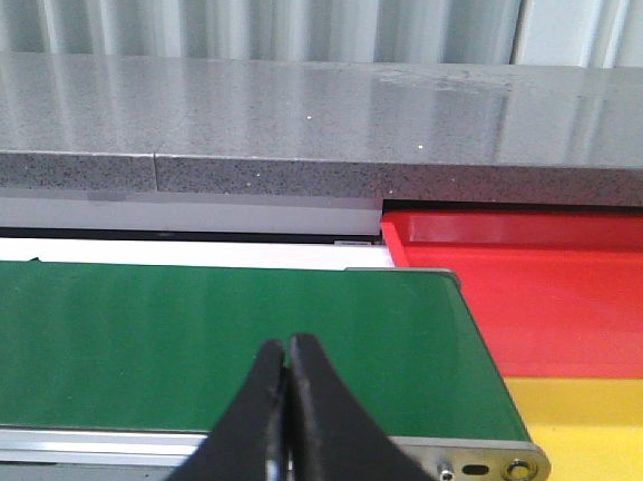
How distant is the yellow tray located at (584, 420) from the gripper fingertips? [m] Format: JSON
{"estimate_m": 0.295}

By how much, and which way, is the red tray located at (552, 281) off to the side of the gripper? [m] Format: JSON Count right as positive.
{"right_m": 0.238}

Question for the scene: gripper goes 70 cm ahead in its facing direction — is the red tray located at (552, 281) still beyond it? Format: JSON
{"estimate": false}

